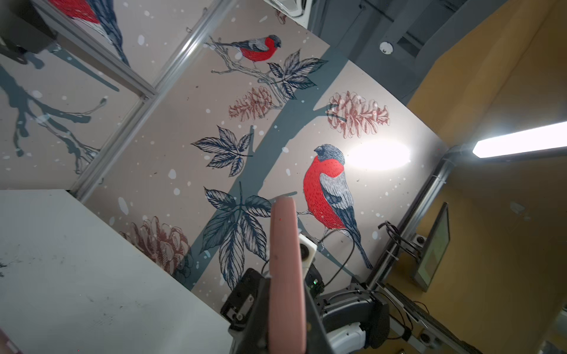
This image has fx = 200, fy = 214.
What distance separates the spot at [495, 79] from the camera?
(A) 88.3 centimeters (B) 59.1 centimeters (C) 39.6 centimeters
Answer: (A)
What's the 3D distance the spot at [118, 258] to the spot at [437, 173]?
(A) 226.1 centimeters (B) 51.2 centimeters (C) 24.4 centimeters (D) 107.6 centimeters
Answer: (D)
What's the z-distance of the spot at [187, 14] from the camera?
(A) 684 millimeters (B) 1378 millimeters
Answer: (A)
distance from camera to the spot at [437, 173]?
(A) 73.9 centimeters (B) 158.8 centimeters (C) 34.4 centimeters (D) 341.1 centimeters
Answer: (A)
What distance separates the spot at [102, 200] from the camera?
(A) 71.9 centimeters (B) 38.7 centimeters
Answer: (A)
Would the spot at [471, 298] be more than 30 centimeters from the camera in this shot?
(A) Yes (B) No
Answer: (A)
